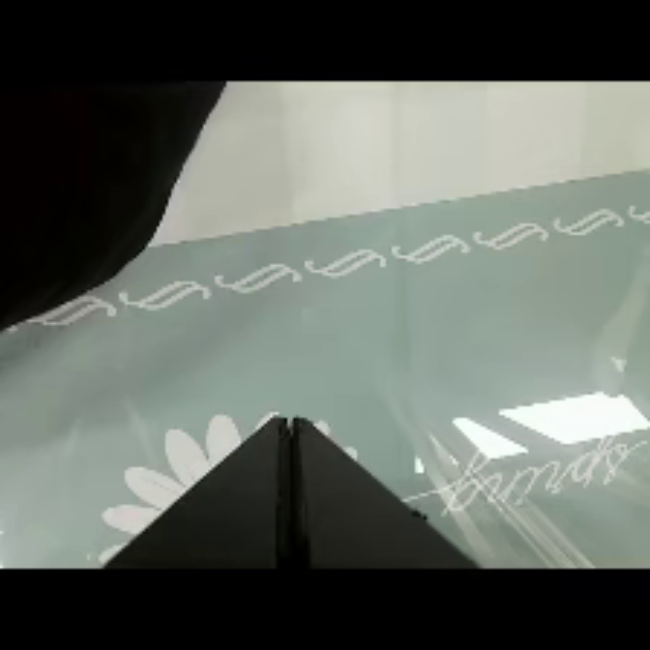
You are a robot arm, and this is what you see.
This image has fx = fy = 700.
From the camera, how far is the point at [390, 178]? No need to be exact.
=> roughly 267mm
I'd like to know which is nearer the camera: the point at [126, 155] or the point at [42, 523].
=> the point at [126, 155]
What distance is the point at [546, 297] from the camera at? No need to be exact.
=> roughly 303mm
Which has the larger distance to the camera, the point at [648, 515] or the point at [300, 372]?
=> the point at [648, 515]
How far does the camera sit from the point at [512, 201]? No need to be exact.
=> roughly 283mm
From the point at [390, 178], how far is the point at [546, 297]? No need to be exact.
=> roughly 92mm
